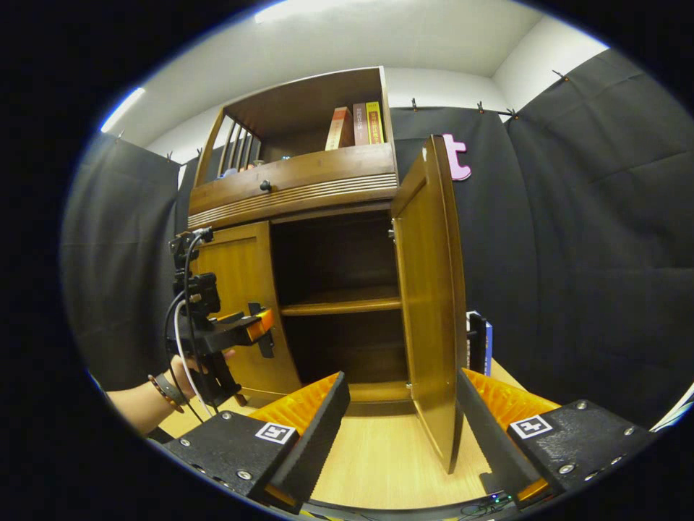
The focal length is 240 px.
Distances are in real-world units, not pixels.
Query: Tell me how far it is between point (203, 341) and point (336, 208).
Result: Straight line: 0.382 m.
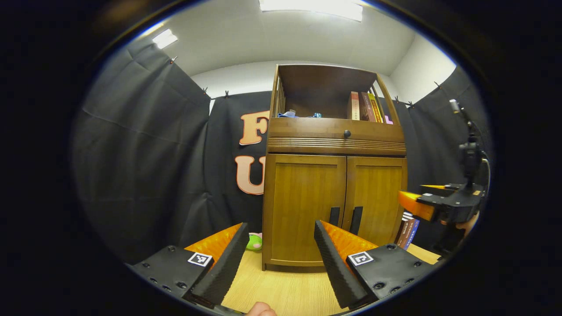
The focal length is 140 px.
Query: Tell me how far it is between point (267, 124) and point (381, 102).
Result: Straight line: 1.169 m.
